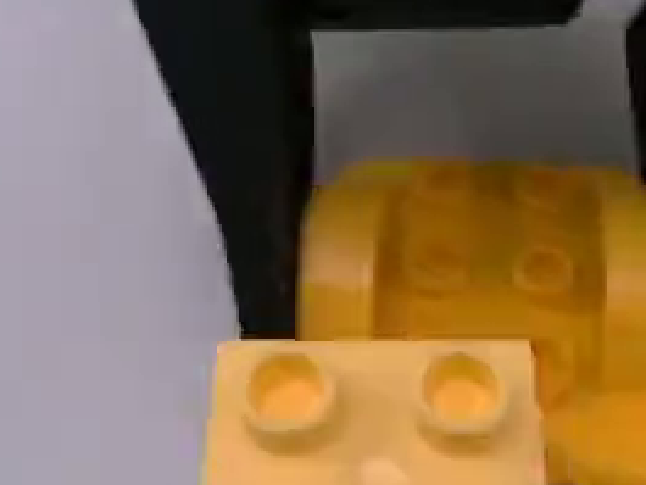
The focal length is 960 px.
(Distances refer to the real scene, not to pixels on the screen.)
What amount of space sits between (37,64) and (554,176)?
0.13 metres

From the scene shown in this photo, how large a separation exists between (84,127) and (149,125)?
1.4 cm

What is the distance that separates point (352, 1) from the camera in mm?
160

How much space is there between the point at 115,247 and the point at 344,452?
106 mm

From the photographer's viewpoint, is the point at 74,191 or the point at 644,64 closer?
the point at 644,64

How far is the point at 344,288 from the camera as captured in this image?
0.434ft

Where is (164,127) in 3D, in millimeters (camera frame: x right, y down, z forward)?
(-33, -24, 202)

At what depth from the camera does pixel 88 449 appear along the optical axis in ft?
0.53

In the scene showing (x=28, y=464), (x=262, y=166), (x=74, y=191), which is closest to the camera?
(x=262, y=166)

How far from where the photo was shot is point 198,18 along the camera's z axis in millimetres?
126

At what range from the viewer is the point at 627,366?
0.13m

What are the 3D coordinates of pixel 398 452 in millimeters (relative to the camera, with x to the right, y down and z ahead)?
(7, 19, 90)

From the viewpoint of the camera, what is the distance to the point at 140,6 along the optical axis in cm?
12.6

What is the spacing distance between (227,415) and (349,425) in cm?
1.2

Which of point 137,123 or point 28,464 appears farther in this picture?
point 137,123

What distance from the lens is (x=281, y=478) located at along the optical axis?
89 millimetres

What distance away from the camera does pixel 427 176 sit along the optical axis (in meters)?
0.14

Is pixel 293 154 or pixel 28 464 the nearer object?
pixel 293 154

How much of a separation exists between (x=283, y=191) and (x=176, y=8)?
2.9 centimetres

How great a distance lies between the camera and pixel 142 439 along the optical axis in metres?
0.16

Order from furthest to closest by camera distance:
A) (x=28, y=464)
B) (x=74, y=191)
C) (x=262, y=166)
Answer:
(x=74, y=191)
(x=28, y=464)
(x=262, y=166)

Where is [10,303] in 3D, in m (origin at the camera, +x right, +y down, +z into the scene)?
(-0.058, 0.011, 0.181)
